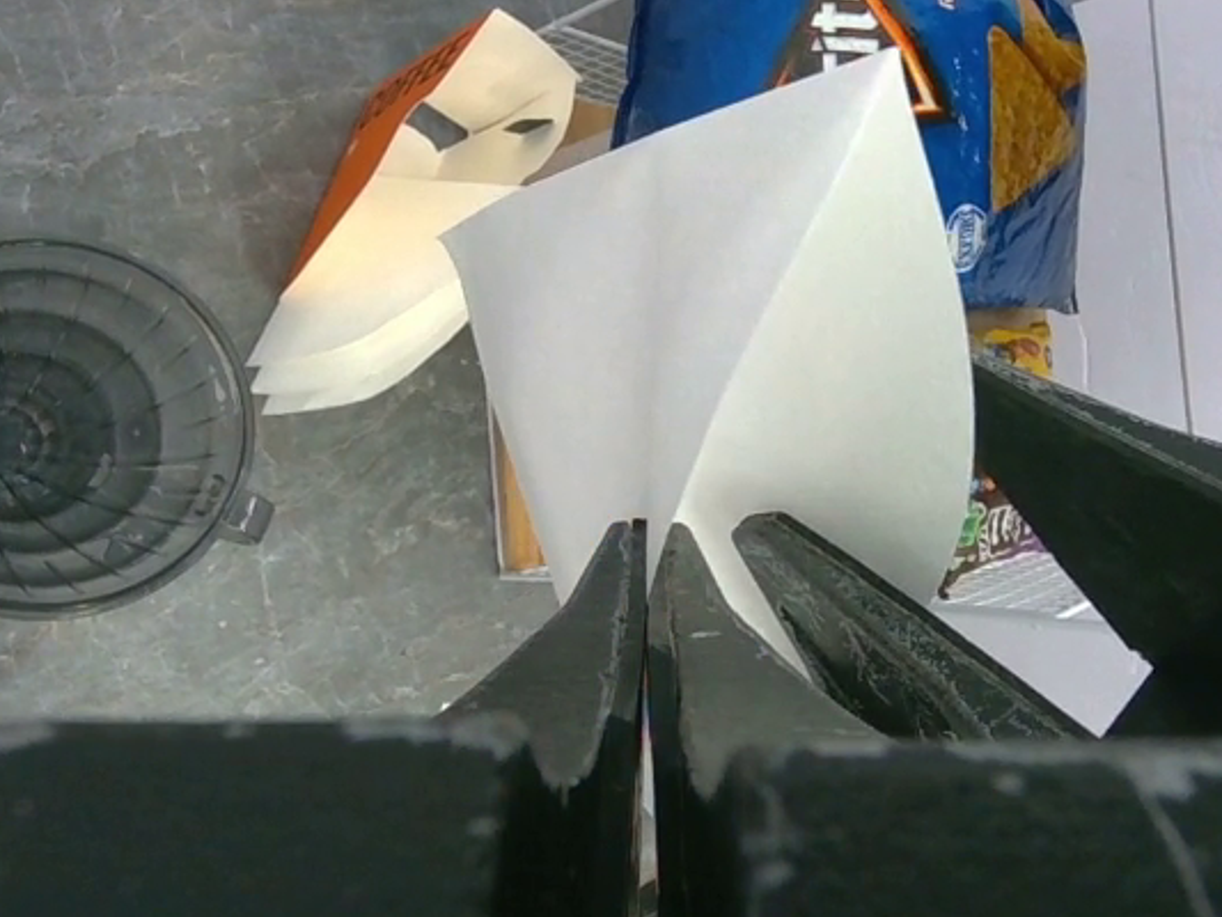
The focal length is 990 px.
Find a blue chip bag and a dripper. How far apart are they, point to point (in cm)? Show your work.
Blue chip bag: pixel (957, 95), depth ≈ 41.5 cm
Dripper: pixel (26, 425), depth ≈ 32.4 cm
Difference across the image ≈ 36.1 cm
Depth difference = 41.5 - 32.4 = 9.1 cm
Straight-line distance = sqrt(difference across the image^2 + depth difference^2) = sqrt(36.1^2 + 9.1^2) = 37.2 cm
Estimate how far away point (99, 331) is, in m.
0.300
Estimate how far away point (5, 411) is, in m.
0.319
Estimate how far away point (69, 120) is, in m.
0.429
